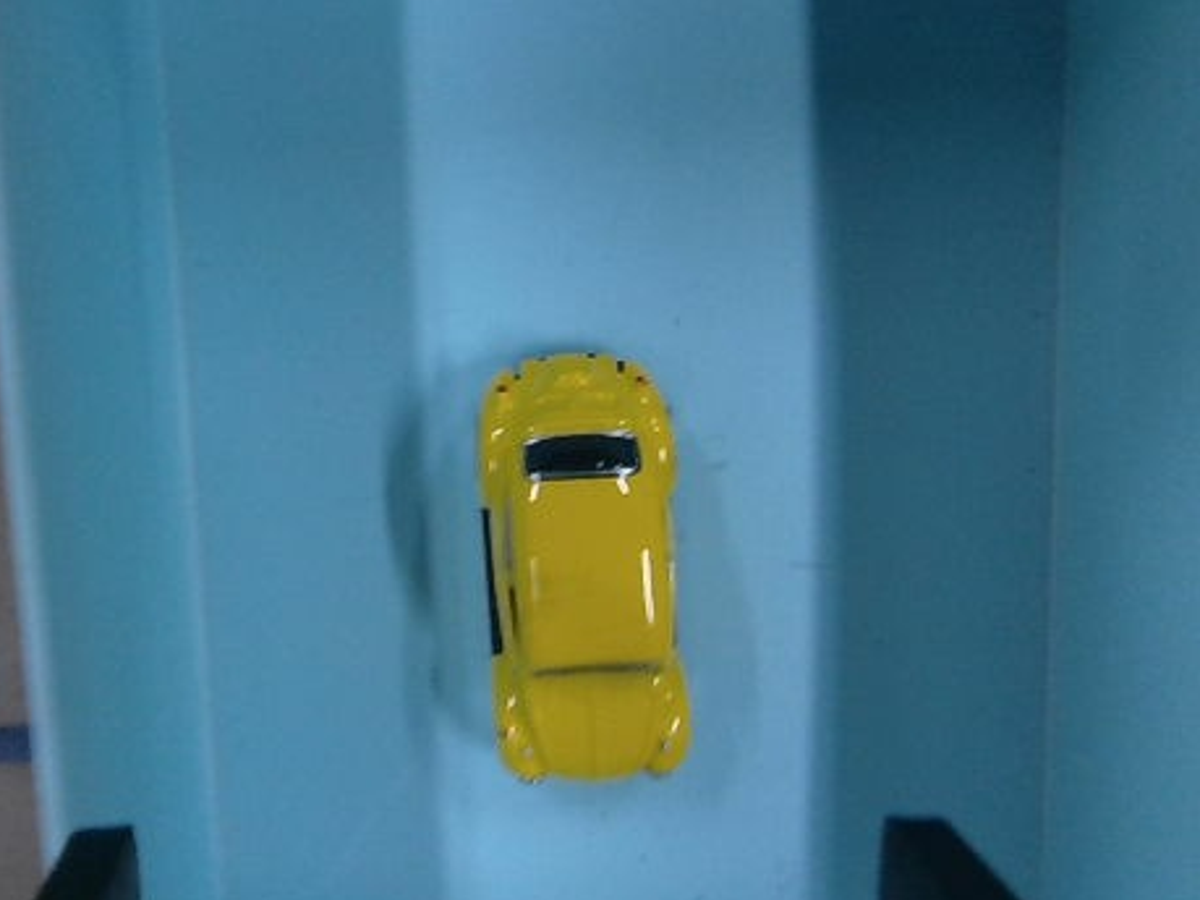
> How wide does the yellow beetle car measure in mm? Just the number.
40
